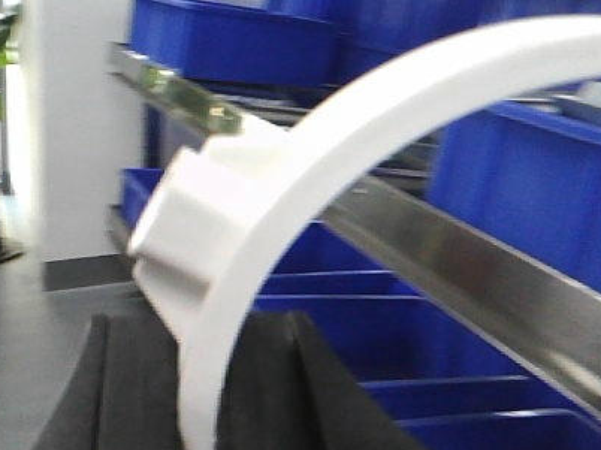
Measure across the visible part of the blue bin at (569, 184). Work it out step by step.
Real span ≈ 14.9 cm
Edges: (547, 263), (587, 123)
Apparent span = √((587 - 547)² + (263 - 123)²) = 146 px
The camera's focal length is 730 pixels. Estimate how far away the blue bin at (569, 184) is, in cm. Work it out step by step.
Distance = focal length × real span / apparent span = 730 × 14.9 / 146 = 74.5 cm
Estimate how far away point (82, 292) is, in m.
2.860
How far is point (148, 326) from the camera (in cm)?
10.3
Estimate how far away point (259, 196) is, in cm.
9.4
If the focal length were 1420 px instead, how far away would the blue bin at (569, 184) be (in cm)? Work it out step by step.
Distance = focal length × real span / apparent span = 1420 × 14.9 / 146 = 144.9 cm
